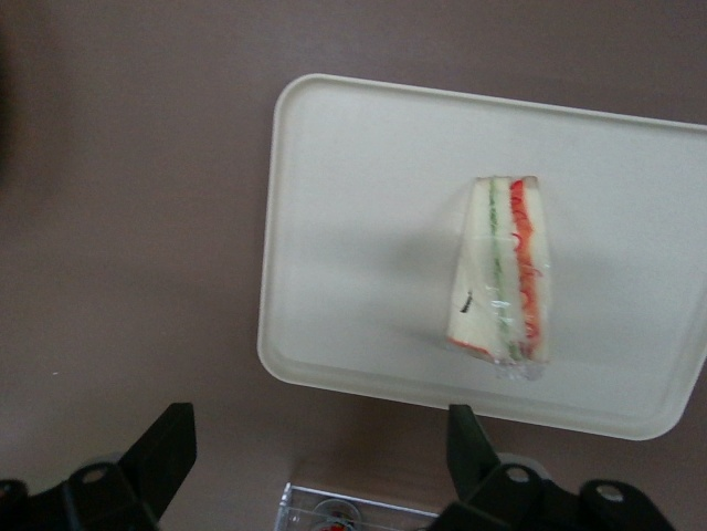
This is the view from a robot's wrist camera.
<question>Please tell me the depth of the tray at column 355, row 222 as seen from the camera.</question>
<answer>357mm</answer>
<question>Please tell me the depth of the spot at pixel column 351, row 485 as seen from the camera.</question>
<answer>437mm</answer>
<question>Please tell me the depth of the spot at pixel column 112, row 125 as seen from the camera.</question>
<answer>356mm</answer>
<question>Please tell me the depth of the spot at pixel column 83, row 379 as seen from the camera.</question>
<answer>433mm</answer>
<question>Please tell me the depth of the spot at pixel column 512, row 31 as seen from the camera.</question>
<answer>307mm</answer>
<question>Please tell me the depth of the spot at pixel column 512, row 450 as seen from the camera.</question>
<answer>407mm</answer>
